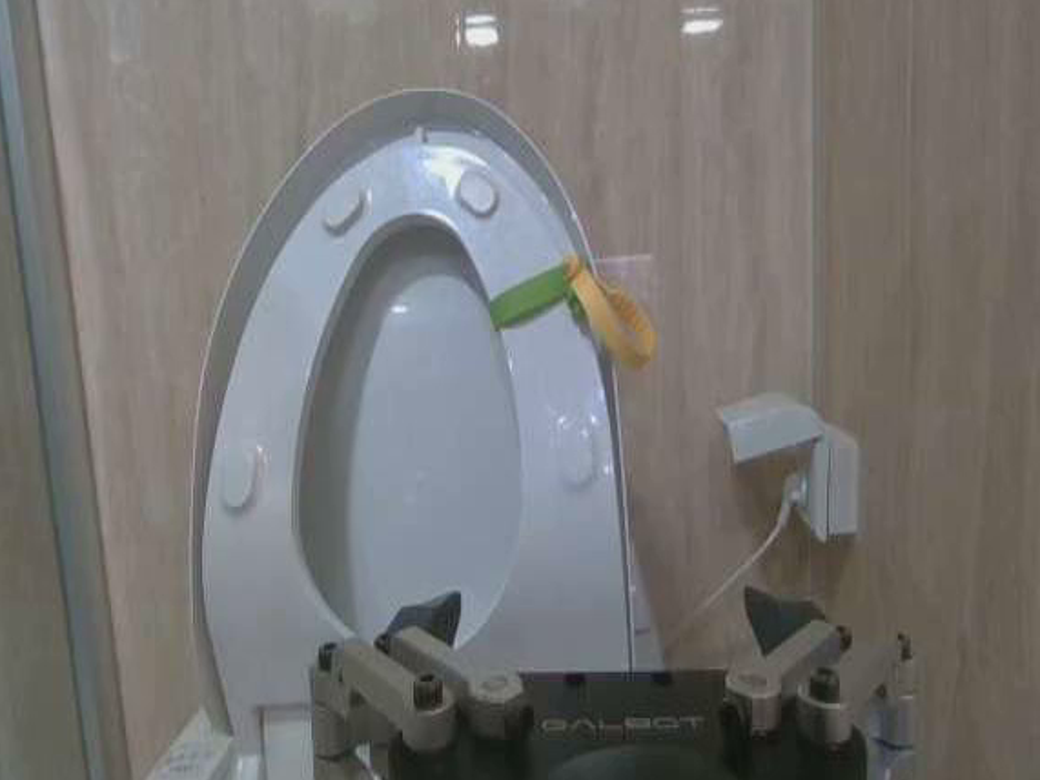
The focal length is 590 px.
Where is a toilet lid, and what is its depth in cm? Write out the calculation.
Position in the image: (397, 454)
Endpoints: (197, 427), (611, 396)
Size in pixels = √((611 − 197)² + (427 − 396)²) = 415 px
Actual size ≈ 36.6 cm
Depth = focal length × actual size / size in pixels = 590 × 36.6 / 415 = 52.0 cm
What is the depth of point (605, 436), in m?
0.48
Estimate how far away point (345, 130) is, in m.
0.59
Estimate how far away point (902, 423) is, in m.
0.66
